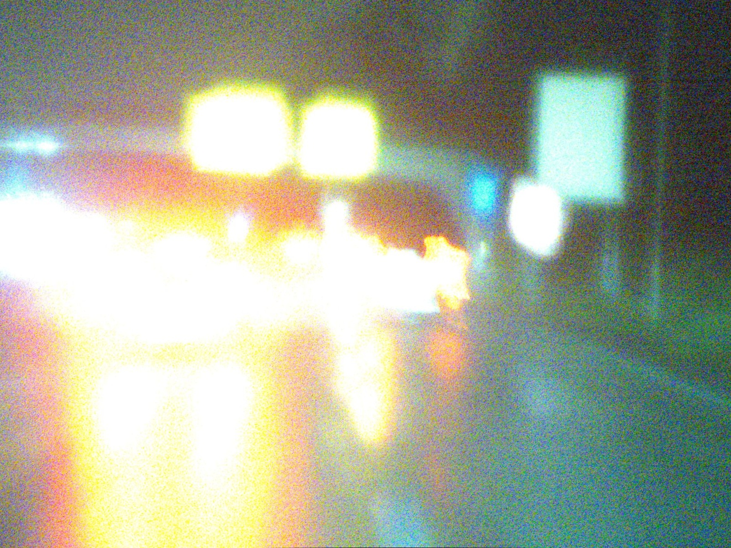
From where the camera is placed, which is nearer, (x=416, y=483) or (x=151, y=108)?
(x=416, y=483)

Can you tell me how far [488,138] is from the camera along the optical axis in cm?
3740

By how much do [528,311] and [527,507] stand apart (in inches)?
1120

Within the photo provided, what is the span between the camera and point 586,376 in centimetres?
3717

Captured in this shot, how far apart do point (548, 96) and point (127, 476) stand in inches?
1097

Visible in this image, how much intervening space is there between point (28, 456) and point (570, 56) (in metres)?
27.3

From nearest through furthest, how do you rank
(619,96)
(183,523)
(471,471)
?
(183,523), (471,471), (619,96)

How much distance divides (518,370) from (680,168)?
6.90m

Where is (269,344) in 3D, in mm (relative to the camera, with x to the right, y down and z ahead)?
(-1206, 878, 19660)

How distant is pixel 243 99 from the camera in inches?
3065

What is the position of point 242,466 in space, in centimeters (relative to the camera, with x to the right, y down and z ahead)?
(-85, 132, 1085)

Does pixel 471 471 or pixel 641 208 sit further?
pixel 641 208

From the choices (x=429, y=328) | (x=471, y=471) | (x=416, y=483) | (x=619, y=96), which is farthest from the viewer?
(x=619, y=96)

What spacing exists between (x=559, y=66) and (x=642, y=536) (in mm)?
29429

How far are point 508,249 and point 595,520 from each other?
94.5 feet

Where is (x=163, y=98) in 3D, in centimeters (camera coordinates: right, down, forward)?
(-994, -858, 7726)

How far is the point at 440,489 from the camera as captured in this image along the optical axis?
32.0 ft

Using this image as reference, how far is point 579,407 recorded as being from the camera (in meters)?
37.1

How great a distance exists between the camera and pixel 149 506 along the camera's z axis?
29.8 ft

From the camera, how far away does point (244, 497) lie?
9.42 metres

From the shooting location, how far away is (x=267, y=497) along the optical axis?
9.53m

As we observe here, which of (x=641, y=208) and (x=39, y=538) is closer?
(x=39, y=538)

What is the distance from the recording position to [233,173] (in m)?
77.9
